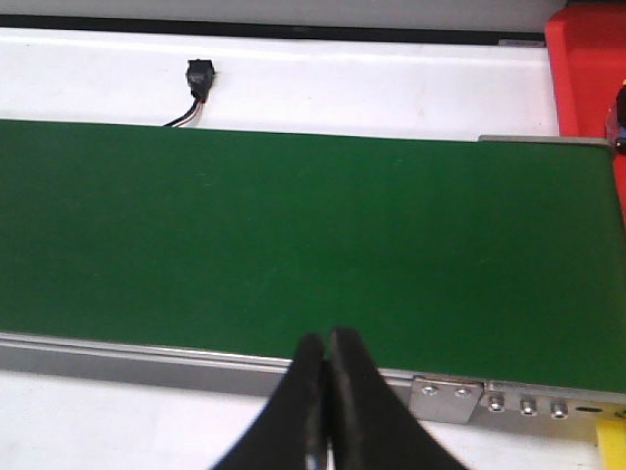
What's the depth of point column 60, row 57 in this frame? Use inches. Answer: 20.6in
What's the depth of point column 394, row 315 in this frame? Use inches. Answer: 11.1in
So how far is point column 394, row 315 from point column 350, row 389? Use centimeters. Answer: 19.6cm
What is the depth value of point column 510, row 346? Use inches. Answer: 10.5in
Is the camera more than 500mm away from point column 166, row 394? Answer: no
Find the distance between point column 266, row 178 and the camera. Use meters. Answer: 0.333m
